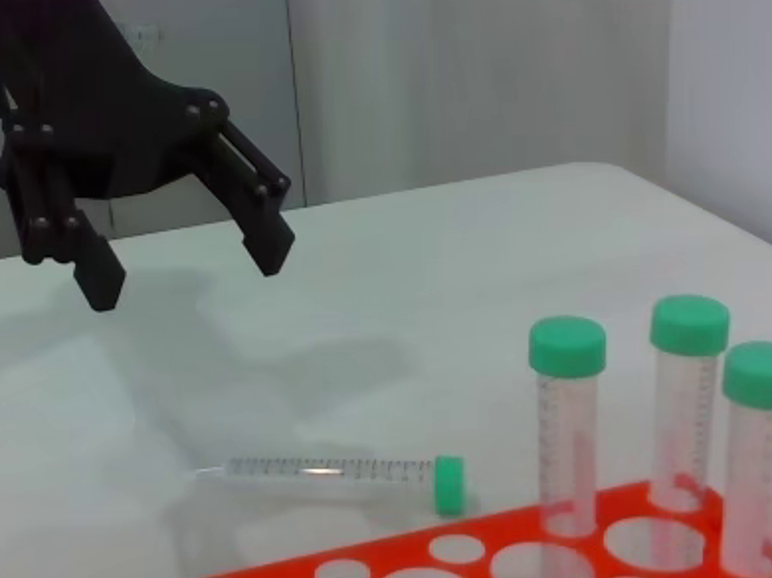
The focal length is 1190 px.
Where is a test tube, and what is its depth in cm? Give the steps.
Pixel: (567, 345)
Edges: (568, 317), (568, 537)
Size in the image = 537 − 317 = 220 px
True size ≈ 6.8 cm
Depth = focal length × true size / size in the image = 1190 × 6.8 / 220 = 36.8 cm
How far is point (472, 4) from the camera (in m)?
1.147
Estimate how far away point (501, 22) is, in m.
1.093
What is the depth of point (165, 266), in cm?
77.8
